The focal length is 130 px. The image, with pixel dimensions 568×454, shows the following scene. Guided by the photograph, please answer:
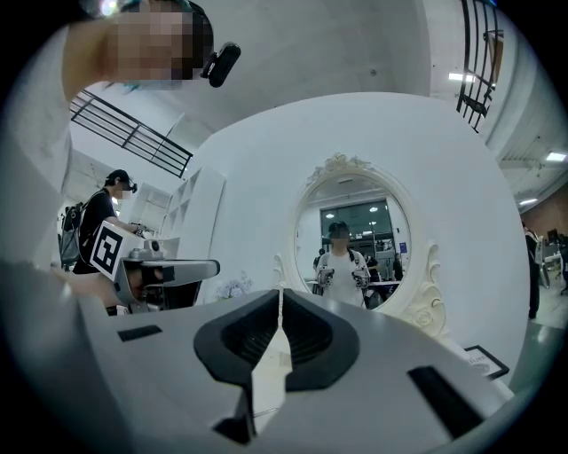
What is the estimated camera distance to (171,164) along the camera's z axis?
246.3cm

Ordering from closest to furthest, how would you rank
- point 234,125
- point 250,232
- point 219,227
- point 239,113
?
point 250,232
point 219,227
point 234,125
point 239,113

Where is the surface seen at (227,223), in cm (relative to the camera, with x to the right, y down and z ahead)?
(-41.1, -1.0, 91.1)

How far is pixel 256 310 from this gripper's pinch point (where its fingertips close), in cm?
3.3

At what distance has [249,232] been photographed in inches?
29.59

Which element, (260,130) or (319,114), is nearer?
(319,114)

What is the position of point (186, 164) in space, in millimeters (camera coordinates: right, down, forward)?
(-2407, -1489, 2680)

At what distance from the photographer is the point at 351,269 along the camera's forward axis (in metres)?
0.464

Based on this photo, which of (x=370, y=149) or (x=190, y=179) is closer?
(x=370, y=149)

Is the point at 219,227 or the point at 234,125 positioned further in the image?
the point at 234,125

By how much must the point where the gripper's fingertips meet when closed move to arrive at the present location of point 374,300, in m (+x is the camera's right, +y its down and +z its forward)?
(0.318, 0.207, 0.272)

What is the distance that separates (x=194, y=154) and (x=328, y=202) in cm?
354.2

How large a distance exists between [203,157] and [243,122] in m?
0.993

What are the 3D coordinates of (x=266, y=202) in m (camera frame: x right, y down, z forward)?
(-0.106, -0.129, 0.751)

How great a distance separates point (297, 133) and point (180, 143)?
4.479 meters

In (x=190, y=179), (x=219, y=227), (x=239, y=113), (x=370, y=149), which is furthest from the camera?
(x=239, y=113)

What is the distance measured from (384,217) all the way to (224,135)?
2.364 metres

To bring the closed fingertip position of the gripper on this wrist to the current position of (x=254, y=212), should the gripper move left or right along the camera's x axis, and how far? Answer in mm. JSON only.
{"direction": "left", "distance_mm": 178}

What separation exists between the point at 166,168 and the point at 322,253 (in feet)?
12.262

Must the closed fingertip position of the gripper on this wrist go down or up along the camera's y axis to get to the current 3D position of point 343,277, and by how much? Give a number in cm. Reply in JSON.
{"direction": "down", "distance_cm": 14.8}

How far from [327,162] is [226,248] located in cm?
77.6

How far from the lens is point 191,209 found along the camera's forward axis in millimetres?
873

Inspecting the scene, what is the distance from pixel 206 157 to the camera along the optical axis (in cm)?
187.7

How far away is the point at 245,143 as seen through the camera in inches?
47.42

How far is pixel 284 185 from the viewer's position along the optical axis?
0.716 metres

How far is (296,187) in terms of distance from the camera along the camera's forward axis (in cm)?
66.6

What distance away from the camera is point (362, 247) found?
1.527 ft
